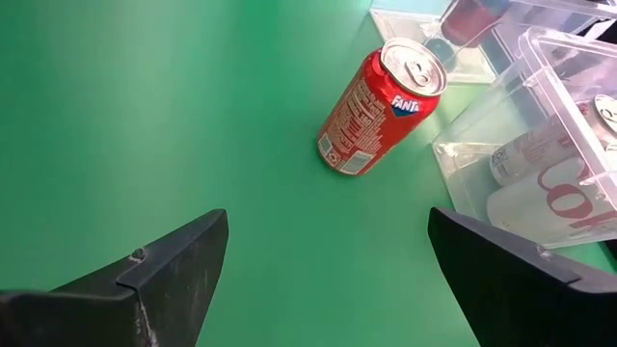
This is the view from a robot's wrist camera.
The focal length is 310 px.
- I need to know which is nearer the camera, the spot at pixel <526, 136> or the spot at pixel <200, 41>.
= spot at pixel <526, 136>
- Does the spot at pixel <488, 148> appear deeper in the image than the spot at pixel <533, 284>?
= yes
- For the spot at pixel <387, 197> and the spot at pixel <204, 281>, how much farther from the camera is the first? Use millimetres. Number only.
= 233
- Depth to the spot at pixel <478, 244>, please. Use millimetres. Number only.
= 82
